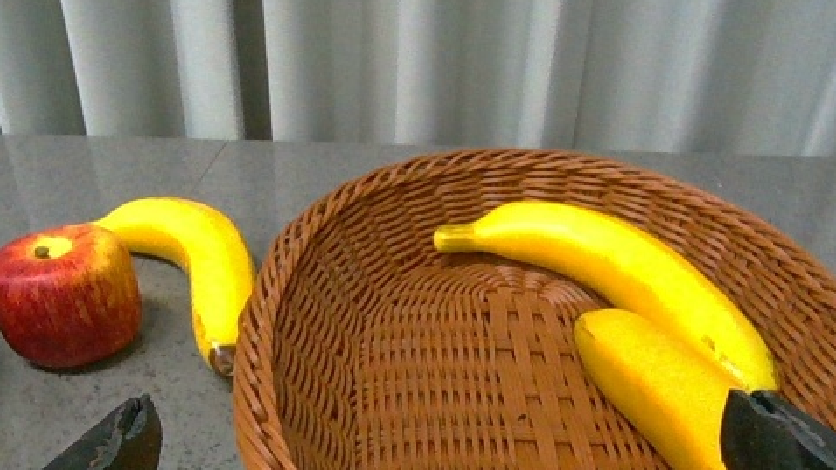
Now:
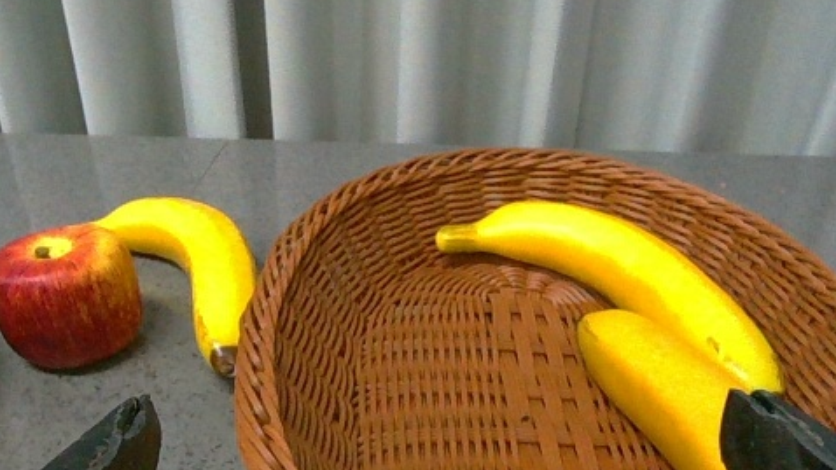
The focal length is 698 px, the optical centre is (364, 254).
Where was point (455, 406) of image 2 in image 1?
[452, 404]
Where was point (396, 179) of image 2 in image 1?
[393, 179]
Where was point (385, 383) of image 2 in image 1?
[383, 382]
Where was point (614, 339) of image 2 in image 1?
[611, 338]
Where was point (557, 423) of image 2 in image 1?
[553, 422]
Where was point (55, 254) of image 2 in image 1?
[54, 254]
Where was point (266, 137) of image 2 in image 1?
[265, 138]
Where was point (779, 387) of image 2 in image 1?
[774, 385]
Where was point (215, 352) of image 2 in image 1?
[214, 351]
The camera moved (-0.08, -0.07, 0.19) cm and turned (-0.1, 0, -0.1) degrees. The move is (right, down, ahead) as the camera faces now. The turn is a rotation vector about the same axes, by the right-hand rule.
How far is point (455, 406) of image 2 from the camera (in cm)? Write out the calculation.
Match in image 1: (452, 404)
Lens distortion: small
Without the rotation = (452, 404) rotated by (0.1, 0, 0.1) degrees = (452, 403)
Parallax in x = 452 - 455 = -3 px, too small to triangulate
Depth ≈ 31.5 cm
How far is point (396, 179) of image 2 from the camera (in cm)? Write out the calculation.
Match in image 1: (393, 179)
Lens distortion: small
Without the rotation = (393, 179) rotated by (0.1, 0, 0.1) degrees = (393, 178)
Parallax in x = 393 - 396 = -3 px, too small to triangulate
Depth ≈ 40.2 cm
